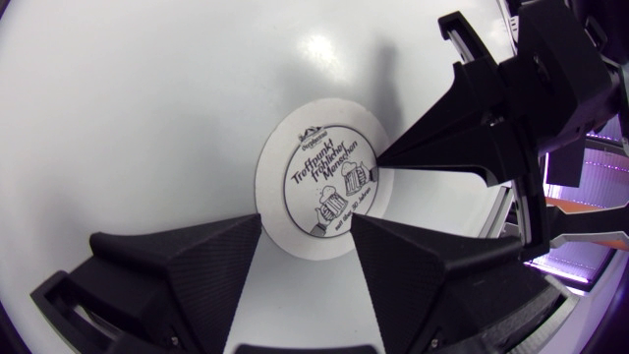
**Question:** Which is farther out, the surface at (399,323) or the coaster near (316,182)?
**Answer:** the coaster near (316,182)

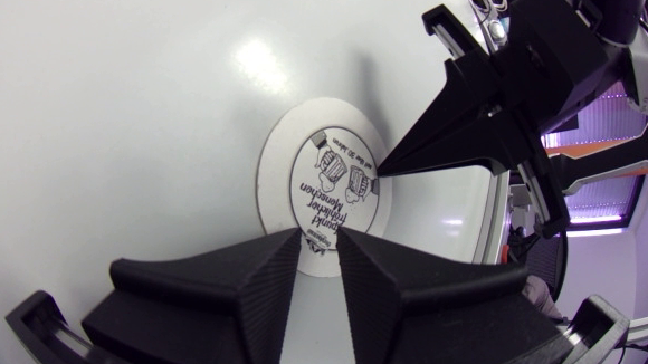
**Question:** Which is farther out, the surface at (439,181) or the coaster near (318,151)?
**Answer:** the surface at (439,181)

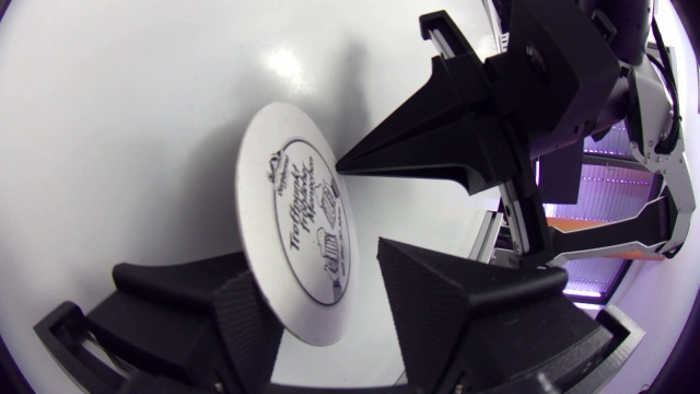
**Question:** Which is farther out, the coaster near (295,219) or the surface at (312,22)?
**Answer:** the surface at (312,22)

